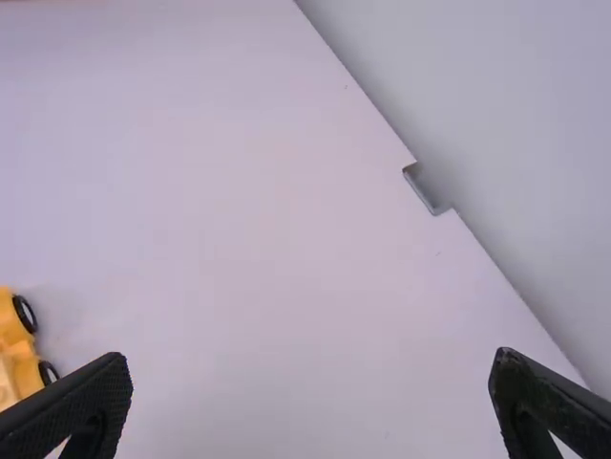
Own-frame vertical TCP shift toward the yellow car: Down
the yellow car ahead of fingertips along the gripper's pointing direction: 9.1 cm
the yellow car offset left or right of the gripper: 16.8 cm to the left
